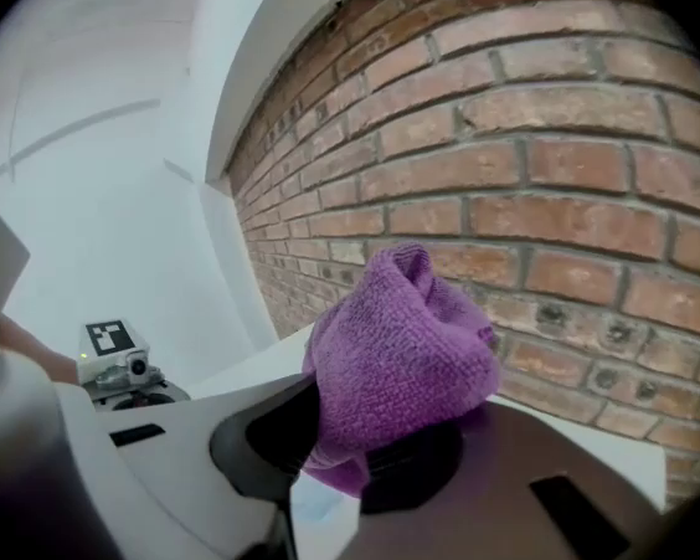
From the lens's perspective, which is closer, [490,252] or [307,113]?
[490,252]

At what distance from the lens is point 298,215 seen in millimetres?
489

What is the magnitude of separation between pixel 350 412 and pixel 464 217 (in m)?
0.239

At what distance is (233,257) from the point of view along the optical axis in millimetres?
1055

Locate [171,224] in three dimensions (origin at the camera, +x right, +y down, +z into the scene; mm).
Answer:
(-1025, -327, 799)

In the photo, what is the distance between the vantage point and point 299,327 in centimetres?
80.4

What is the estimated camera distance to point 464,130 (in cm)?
16.7

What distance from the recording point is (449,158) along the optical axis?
0.634 feet

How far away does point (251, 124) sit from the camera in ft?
1.689

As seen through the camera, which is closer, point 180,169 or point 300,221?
point 300,221

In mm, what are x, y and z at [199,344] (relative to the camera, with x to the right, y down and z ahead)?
(-963, 418, 959)

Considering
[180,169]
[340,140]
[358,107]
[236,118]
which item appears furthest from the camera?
[180,169]

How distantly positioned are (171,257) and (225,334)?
23.44 inches

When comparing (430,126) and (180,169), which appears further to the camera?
(180,169)

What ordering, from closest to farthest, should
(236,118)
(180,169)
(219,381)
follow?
(219,381), (236,118), (180,169)

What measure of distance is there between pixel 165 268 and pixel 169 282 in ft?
0.273

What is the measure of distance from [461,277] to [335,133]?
0.330 m

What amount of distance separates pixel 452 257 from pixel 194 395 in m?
0.598

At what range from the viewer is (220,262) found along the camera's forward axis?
1.009 meters

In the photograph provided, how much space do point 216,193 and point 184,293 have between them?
25.24 inches

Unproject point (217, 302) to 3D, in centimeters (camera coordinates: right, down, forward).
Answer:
(-83.9, 14.3, 102.9)

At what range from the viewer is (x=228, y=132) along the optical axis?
0.487 meters

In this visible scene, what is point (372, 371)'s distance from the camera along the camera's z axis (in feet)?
0.232
